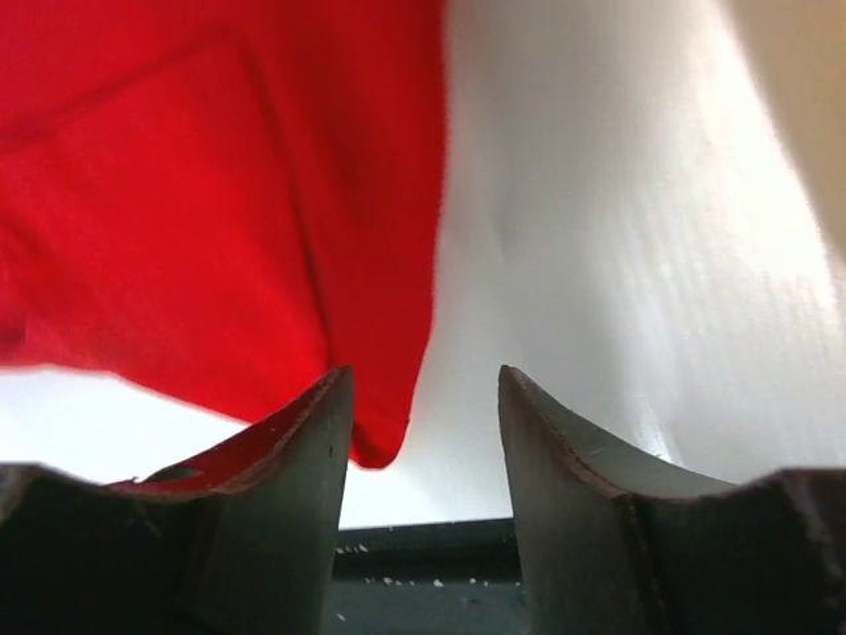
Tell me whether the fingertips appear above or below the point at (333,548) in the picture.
above
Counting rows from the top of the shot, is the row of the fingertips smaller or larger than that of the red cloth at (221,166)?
larger
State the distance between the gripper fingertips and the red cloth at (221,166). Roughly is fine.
119 mm
